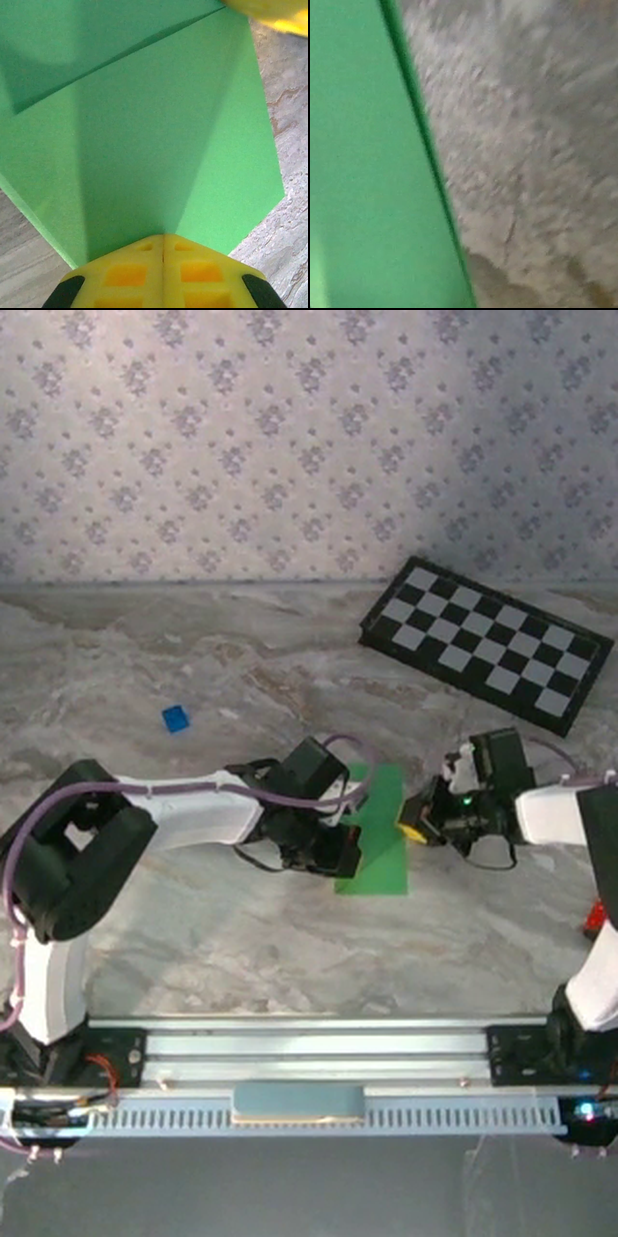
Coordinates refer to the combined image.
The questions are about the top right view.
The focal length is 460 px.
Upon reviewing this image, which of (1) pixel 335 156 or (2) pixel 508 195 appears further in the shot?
(1) pixel 335 156

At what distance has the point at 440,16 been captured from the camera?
0.069 meters

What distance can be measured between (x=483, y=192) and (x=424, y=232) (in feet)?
0.067

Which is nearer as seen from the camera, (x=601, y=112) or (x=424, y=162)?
(x=601, y=112)

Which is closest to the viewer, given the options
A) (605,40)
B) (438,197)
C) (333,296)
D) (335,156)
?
(605,40)

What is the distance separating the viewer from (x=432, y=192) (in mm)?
82

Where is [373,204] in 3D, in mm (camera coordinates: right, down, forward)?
(-20, 11, 99)

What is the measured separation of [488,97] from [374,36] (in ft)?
0.092

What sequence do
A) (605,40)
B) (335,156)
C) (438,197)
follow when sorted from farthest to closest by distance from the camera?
(335,156) → (438,197) → (605,40)

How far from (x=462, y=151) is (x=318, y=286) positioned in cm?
8.9

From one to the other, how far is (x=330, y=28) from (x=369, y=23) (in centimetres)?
1.5

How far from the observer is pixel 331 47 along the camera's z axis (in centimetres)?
9.4

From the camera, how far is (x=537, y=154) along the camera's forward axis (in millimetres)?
63

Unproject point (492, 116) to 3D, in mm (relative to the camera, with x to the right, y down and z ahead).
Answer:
(4, -5, 67)

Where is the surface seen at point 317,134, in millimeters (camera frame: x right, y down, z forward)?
(-36, -5, 109)

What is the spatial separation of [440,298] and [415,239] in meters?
0.013

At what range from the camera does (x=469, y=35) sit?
0.216ft

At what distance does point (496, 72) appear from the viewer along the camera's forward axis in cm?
6.4

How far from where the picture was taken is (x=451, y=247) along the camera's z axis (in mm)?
83

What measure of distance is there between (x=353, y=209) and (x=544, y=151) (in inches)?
2.36

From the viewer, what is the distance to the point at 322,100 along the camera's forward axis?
10.3 centimetres

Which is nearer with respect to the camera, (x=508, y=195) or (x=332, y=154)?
(x=508, y=195)

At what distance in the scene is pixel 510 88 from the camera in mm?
63
